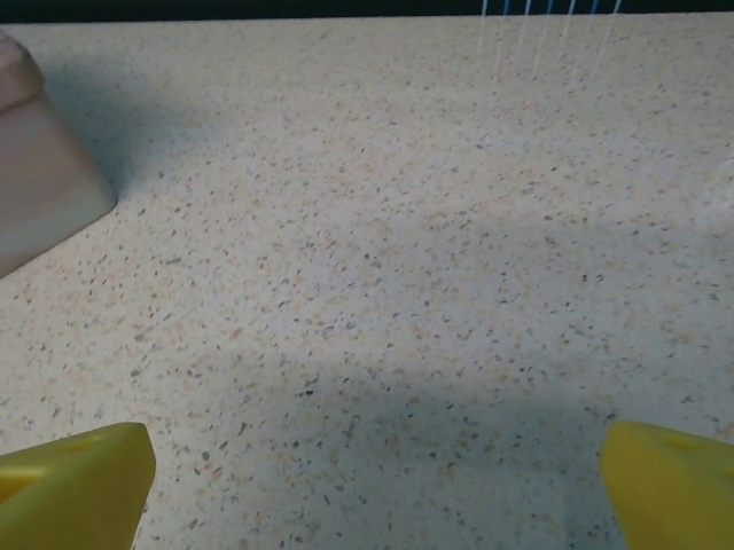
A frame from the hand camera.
Query: Let me know the depth of the tin box at pixel (46, 189). Give it in cm.
Result: 21.9 cm.
Query: Which is farther away in this picture, the spot at pixel (414, 36) or the spot at pixel (62, 390)?
Result: The spot at pixel (414, 36).
Query: Please report the distance between the lens and the spot at pixel (329, 391). Give it in cm.
Result: 17.5 cm.
Query: I want to know how far the spot at pixel (461, 235) is from the camera. Give it in cm.
Result: 22.2 cm.
Query: Q: distance between the spot at pixel (461, 235) and the tin box at pixel (46, 189)? Give it in cm.
Result: 20.6 cm.
Query: Compare the spot at pixel (23, 432) with the spot at pixel (265, 210): which one is closer to the camera?
Result: The spot at pixel (23, 432).
Query: What's the camera depth reading for the spot at pixel (424, 177)? Give it in cm.
Result: 25.1 cm.
Query: What distance separates the spot at pixel (414, 36) from the spot at pixel (62, 390)? Give it in cm.
Result: 34.3 cm.
